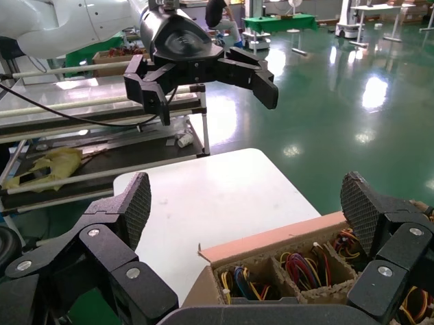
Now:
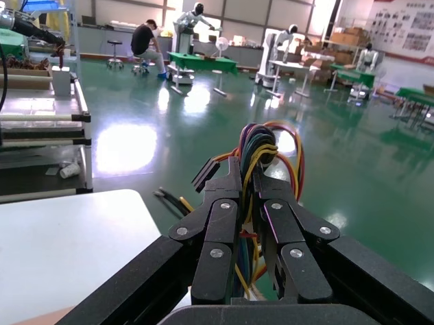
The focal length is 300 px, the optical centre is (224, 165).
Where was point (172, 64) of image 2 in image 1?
[247, 31]
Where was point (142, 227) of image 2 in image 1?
[275, 180]
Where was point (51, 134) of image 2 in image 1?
[175, 106]
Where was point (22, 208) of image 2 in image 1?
[172, 169]
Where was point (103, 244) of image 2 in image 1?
[246, 194]
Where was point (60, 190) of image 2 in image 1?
[184, 156]
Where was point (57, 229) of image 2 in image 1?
[205, 184]
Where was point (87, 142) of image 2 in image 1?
[203, 111]
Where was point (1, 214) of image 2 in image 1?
[158, 175]
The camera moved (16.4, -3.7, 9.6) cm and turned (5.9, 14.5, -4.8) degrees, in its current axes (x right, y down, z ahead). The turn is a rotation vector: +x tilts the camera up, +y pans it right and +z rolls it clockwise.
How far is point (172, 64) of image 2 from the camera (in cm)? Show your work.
In image 1: (247, 31)
Lens distortion: small
With the camera's turn undone = (247, 31) rotated by (-5.9, -14.5, 4.8) degrees = (181, 65)
Shift in x = 181 - 172 = 9 px, too small to triangulate
Depth ≈ 627.6 cm
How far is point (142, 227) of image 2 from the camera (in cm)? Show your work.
In image 1: (275, 180)
Lens distortion: small
With the camera's turn undone = (275, 180) rotated by (-5.9, -14.5, 4.8) degrees = (196, 212)
Shift in x = 196 - 142 = 54 px
Pixels from centre = 196 - 224 = -28 px
Depth = (focal length * move right - pixels from centre * move ahead) / shift = (300 * 16.4 - (-28) * 9.6) / 54 = (4920 - (-268.8)) / 54 = 5188.8 / 54 = 96.1 cm
